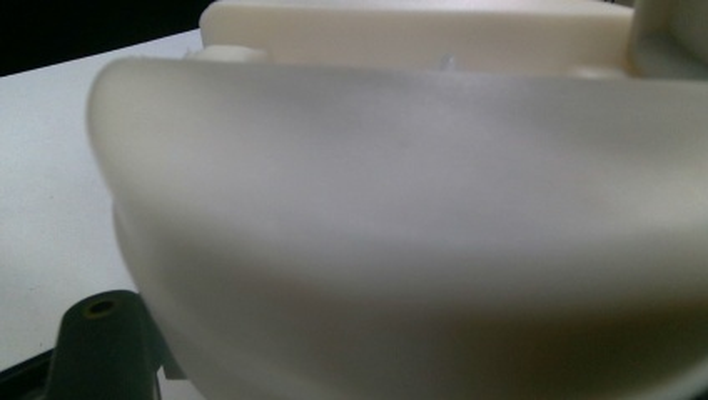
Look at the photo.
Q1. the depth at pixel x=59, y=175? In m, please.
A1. 0.207 metres

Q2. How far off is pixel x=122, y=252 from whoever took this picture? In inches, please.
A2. 6.5 inches

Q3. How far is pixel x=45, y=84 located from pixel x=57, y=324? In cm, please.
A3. 25.9 centimetres

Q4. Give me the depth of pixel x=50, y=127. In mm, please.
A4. 248 millimetres

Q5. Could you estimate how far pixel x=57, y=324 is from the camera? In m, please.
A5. 0.138 metres

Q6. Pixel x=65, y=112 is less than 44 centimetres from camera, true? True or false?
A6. true

